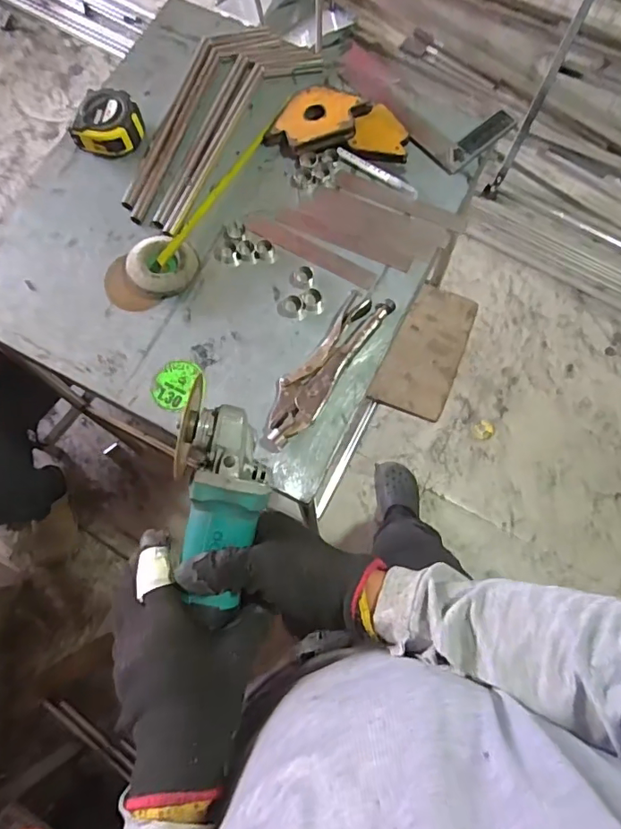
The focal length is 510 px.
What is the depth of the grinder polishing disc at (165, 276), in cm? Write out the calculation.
Edge pixels: (125, 266), (199, 266)
Physical span across the line of sight ≈ 9.5 cm
Span in the image = 199 - 125 = 74 px
Distance = focal length · physical span / span in the image = 510 · 9.5 / 74 = 65.5 cm
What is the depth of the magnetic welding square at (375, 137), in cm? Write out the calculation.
Edge pixels: (348, 140), (409, 140)
Physical span across the line of sight ≈ 8.3 cm
Span in the image = 409 - 348 = 61 px
Distance = focal length · physical span / span in the image = 510 · 8.3 / 61 = 69.4 cm
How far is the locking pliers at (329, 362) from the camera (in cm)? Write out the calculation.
Edge pixels: (369, 299), (265, 444)
Physical span across the line of sight ≈ 21.6 cm
Span in the image = √((369 - 265)² + (444 - 299)²) = 178 px
Distance = focal length · physical span / span in the image = 510 · 21.6 / 178 = 61.9 cm
